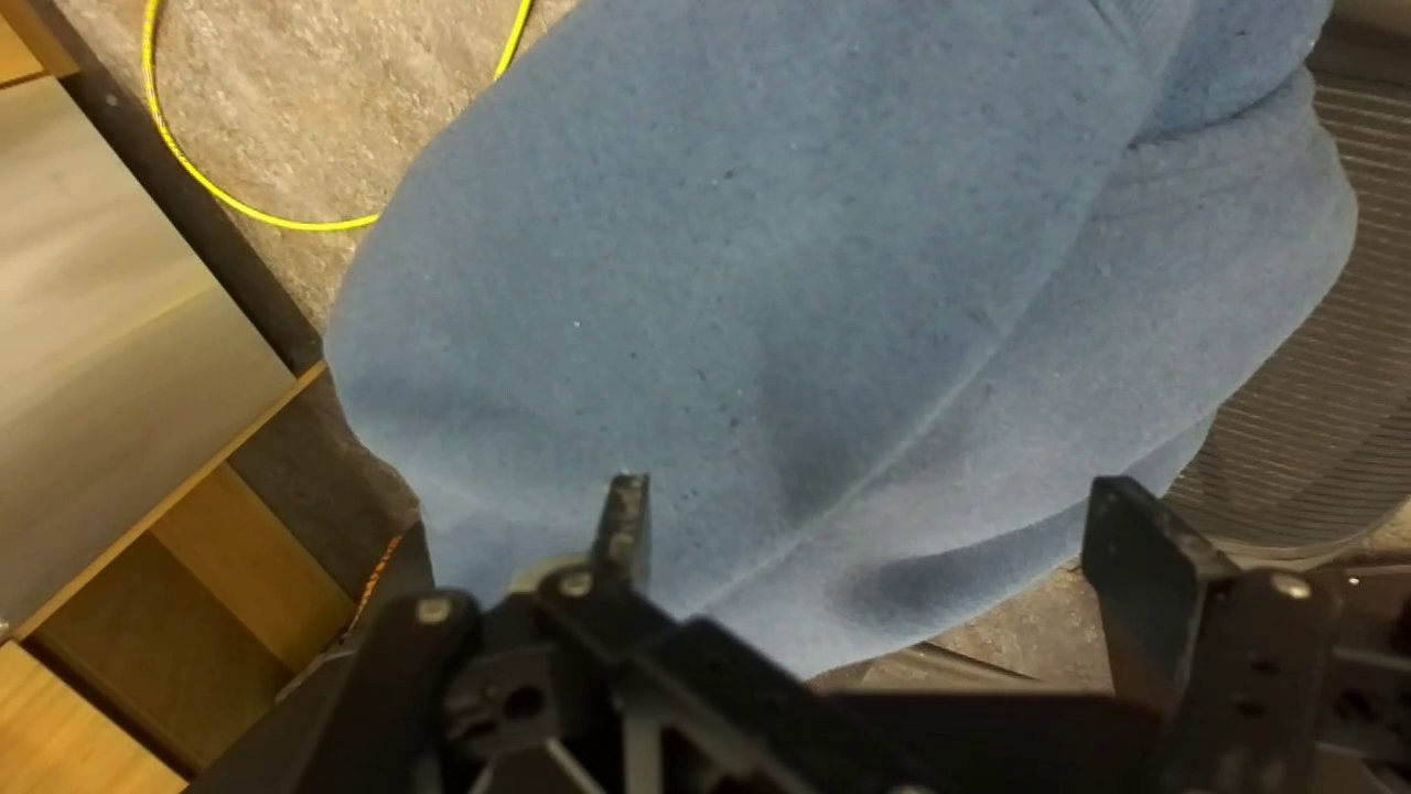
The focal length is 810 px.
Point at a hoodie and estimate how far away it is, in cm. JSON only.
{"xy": [772, 254], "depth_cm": 17.5}
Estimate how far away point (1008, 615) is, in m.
1.48
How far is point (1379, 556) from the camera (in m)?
1.22
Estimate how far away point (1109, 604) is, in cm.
14.9
